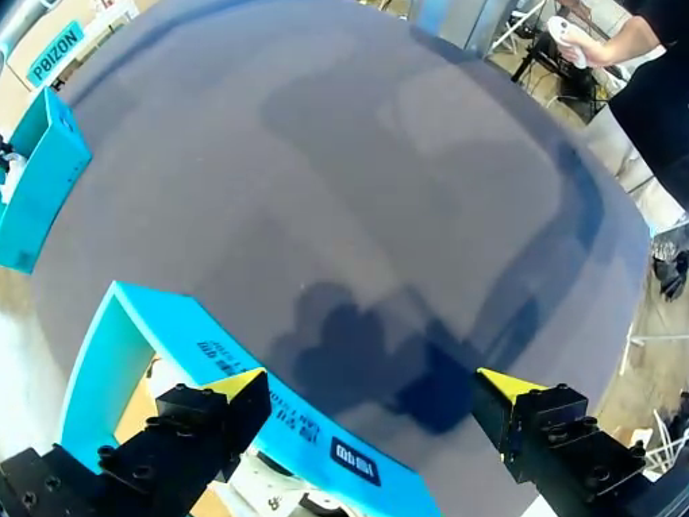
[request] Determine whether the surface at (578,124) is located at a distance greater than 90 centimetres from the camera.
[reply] Yes
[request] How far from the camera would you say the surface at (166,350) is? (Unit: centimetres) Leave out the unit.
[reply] 17.6
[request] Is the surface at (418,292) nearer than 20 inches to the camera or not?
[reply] Yes
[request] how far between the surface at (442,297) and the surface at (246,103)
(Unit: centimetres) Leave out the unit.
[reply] 40.8
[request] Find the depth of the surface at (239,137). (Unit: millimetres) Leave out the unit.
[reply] 373
